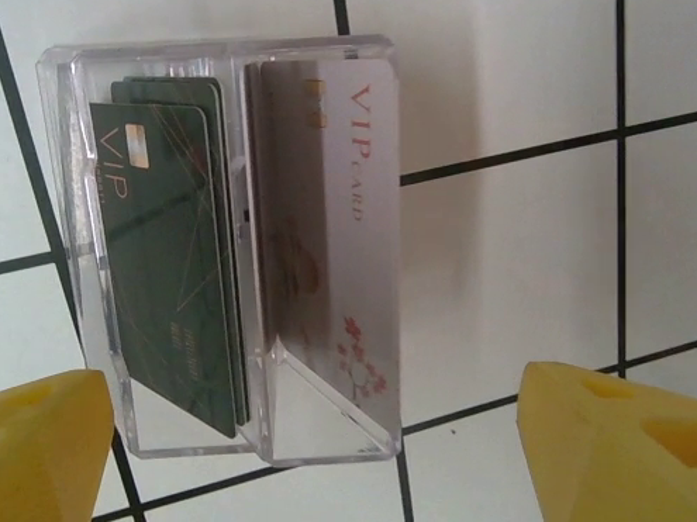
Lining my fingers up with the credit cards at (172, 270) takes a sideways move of 3.5 cm left.
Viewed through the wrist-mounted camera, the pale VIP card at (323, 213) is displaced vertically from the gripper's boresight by 0.4 cm up.
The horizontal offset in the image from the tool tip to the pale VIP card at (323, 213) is 0.3 cm right.
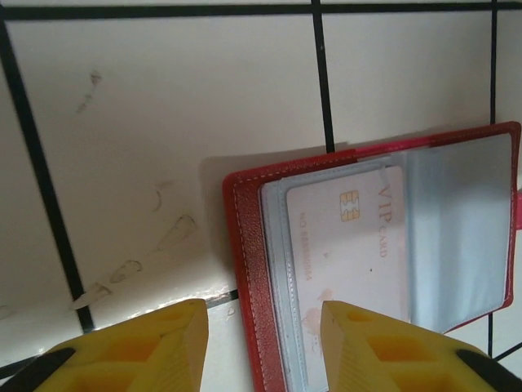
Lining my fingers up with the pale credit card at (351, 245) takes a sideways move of 3.5 cm right.
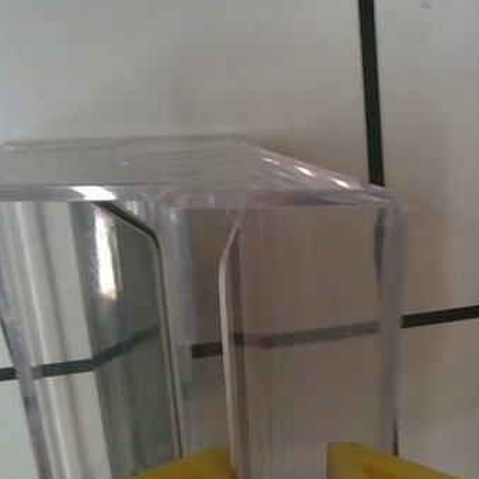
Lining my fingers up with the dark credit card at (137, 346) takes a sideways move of 3.8 cm left.
